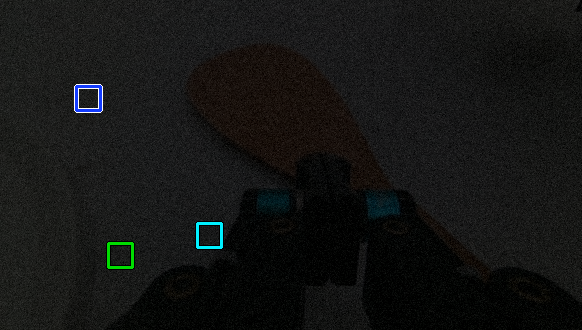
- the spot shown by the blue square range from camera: 15.7 cm
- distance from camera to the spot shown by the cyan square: 12.1 cm
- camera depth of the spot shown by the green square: 11.3 cm
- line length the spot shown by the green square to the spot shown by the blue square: 9.2 cm
